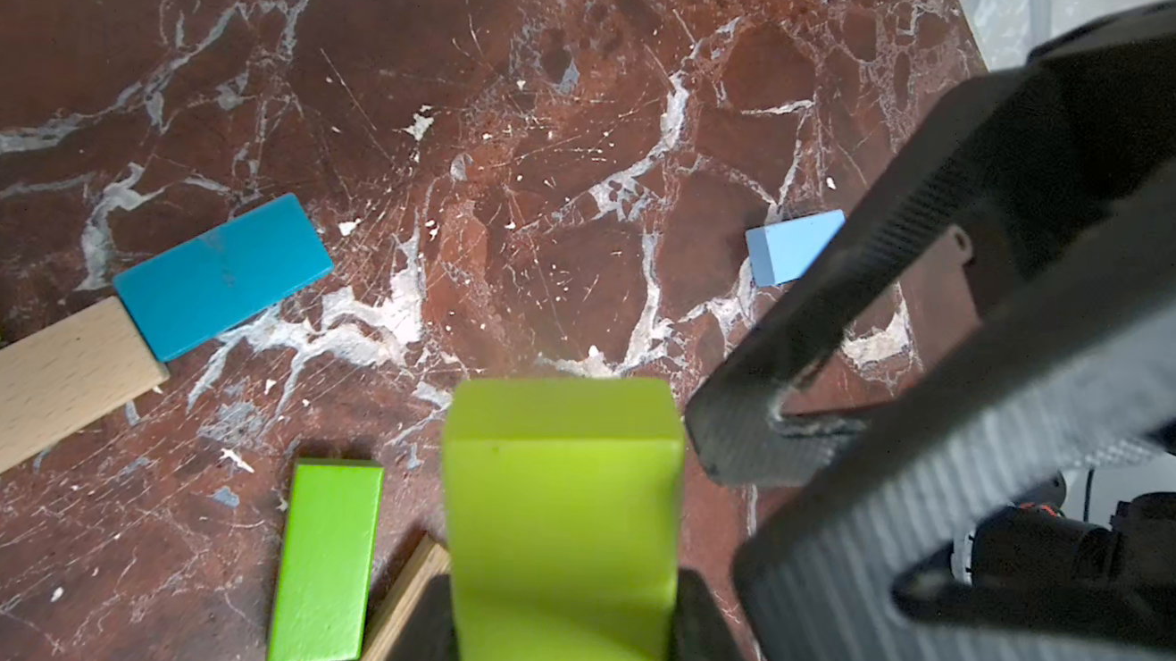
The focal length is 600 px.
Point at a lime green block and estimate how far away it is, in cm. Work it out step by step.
Pixel: (562, 457)
Opposite edges: (454, 590), (675, 590)
Span in pixels = 675 - 454 = 221 px
True span ≈ 2.8 cm
Distance from the camera = focal length × true span / span in pixels = 600 × 2.8 / 221 = 7.6 cm
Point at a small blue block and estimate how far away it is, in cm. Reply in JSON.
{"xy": [210, 282], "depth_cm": 19.9}
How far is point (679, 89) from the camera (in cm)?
31.5
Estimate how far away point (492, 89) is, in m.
0.267
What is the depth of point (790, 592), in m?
0.065
